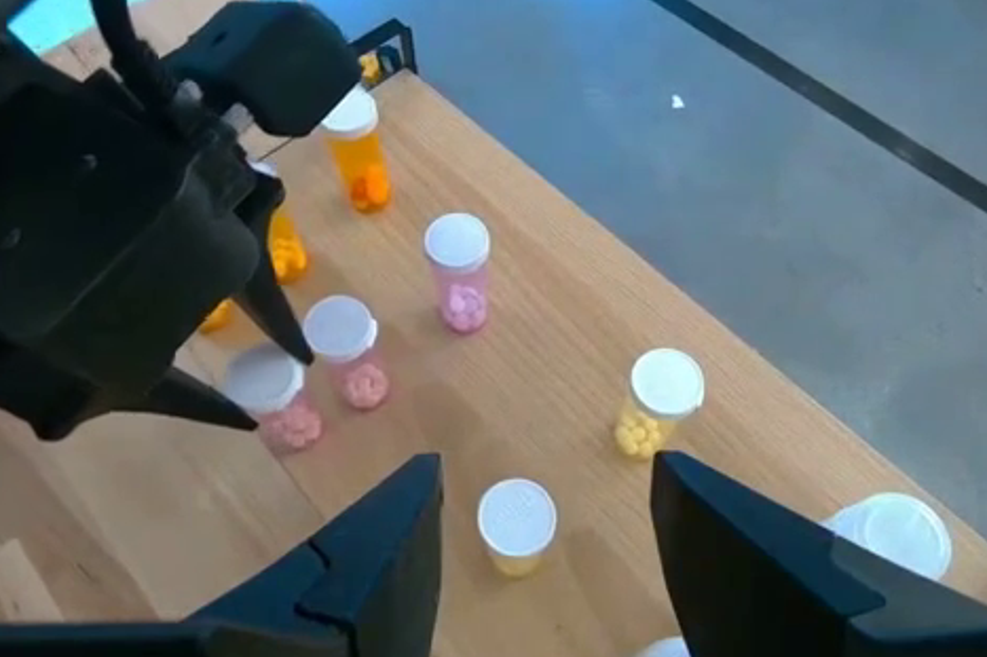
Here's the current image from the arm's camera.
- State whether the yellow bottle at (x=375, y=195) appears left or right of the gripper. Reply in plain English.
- Pretty sure it's left.
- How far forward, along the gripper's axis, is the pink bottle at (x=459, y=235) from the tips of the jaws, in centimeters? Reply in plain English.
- 18.4 cm from the fingertips.
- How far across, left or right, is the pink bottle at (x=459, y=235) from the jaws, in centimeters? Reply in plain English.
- My estimate is 2.5 cm left.
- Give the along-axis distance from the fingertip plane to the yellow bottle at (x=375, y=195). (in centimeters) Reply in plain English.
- 26.6 cm more.
